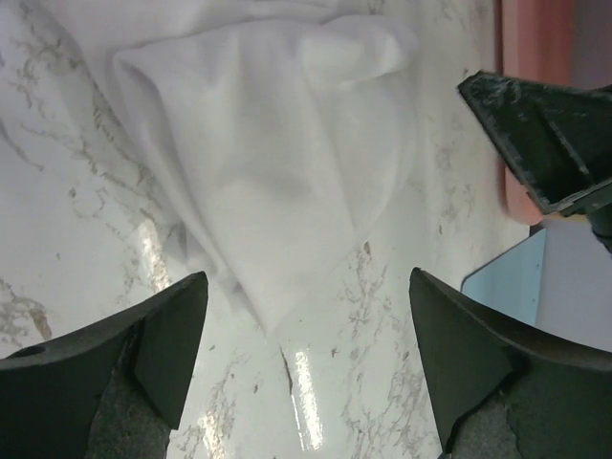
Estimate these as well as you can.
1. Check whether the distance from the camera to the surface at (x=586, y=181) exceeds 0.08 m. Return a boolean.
True
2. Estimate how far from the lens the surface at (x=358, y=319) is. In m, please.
The depth is 0.360 m.
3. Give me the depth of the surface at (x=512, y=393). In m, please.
Depth: 0.073 m.
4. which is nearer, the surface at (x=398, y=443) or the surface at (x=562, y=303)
The surface at (x=398, y=443) is closer to the camera.
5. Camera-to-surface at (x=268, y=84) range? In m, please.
Maybe 0.204 m.
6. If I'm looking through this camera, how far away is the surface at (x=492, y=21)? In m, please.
Close to 0.427 m.
